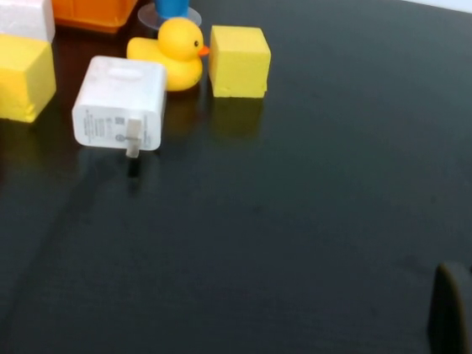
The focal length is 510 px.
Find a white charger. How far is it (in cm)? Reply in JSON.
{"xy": [118, 114], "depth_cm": 29.7}
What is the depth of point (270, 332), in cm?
24.5
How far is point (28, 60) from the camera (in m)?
0.297
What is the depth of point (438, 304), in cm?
11.3
